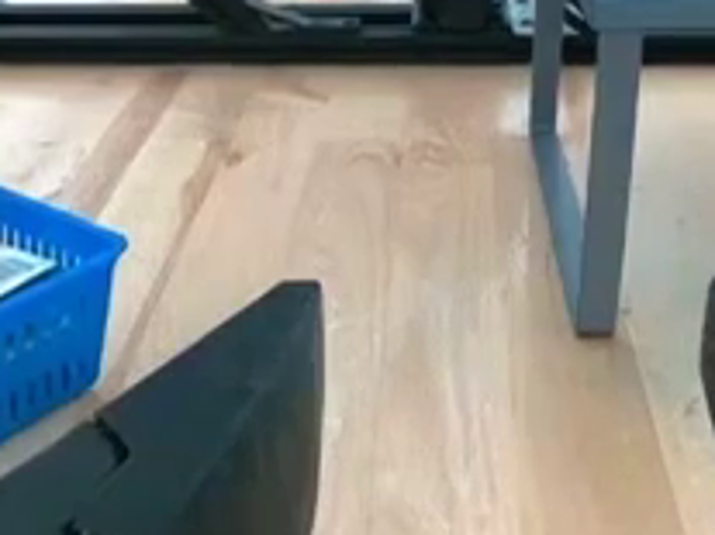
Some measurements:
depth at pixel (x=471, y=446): 373 millimeters
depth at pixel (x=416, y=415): 389 millimeters
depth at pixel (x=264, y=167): 581 millimeters
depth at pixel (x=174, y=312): 454 millimeters
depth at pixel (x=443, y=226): 514 millimeters
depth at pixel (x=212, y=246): 504 millimeters
